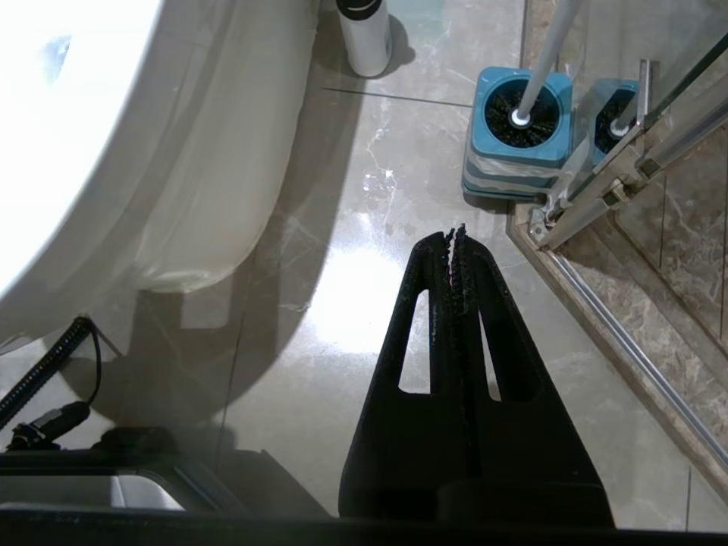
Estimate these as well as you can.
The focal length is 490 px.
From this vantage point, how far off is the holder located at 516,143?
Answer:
50.2 centimetres
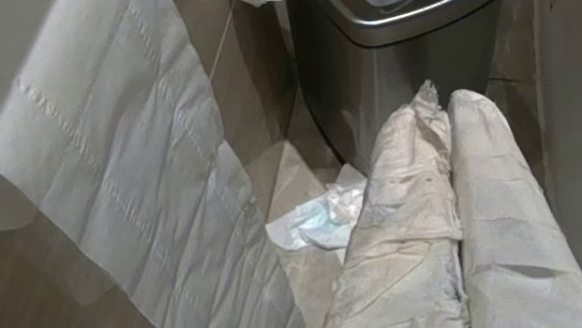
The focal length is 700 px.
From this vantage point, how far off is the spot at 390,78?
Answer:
65.7 centimetres
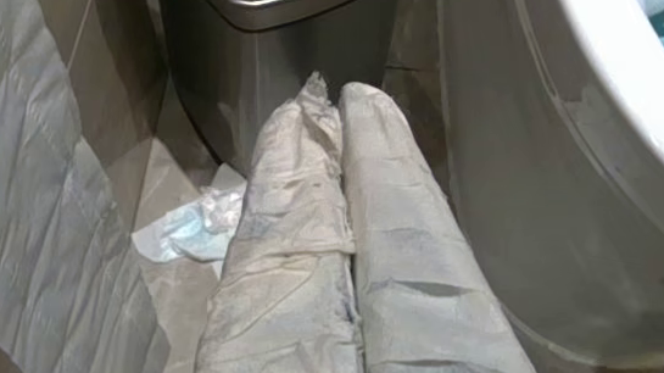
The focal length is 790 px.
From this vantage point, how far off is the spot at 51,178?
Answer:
30.8 centimetres
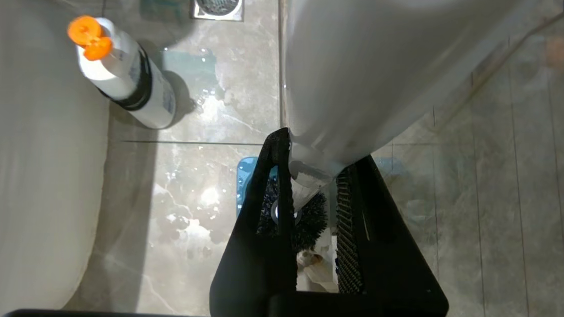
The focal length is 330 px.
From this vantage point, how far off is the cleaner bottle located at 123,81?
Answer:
37.4 centimetres
